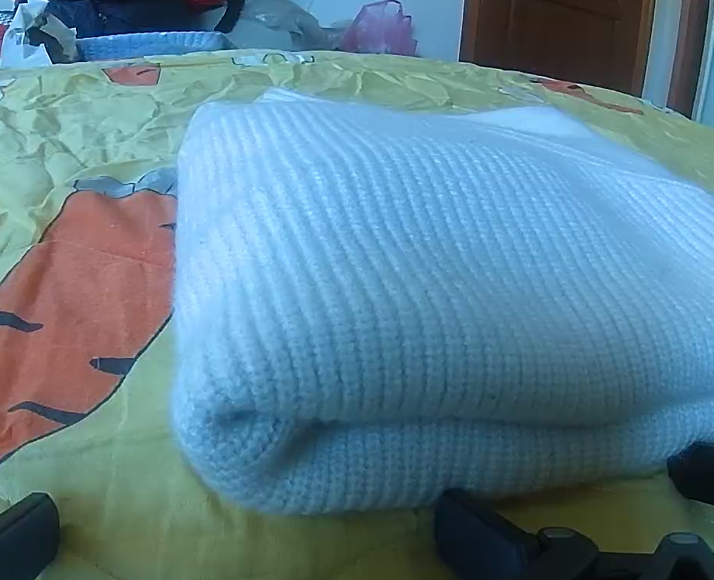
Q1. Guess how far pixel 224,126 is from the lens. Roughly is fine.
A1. 23 cm.

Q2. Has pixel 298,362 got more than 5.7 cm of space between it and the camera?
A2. Yes.

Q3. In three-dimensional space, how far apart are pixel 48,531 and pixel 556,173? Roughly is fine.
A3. 20 cm.

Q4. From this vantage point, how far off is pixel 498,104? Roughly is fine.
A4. 60 cm.

